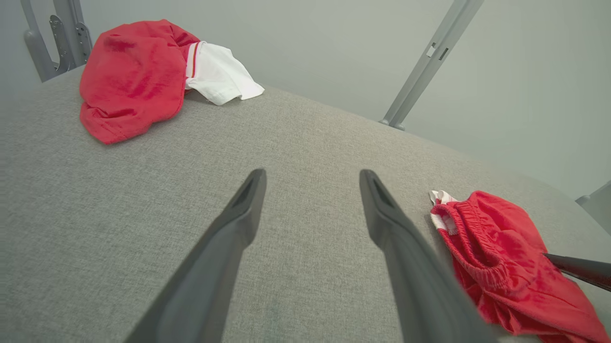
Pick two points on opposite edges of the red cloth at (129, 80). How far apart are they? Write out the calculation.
Actual size ≈ 12.1 cm
Edge pixels: (84, 68), (183, 94)
Apparent size = √((183 − 84)² + (94 − 68)²) = 102 px
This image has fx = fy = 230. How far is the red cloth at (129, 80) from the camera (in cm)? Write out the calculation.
Distance = focal length × actual size / apparent size = 230 × 12.1 / 102 = 27.3 cm
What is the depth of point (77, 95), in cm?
25.1
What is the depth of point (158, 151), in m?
0.225
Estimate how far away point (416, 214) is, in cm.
26.8
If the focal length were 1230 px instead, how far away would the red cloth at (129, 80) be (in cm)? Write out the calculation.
Distance = focal length × actual size / apparent size = 1230 × 12.1 / 102 = 145.9 cm
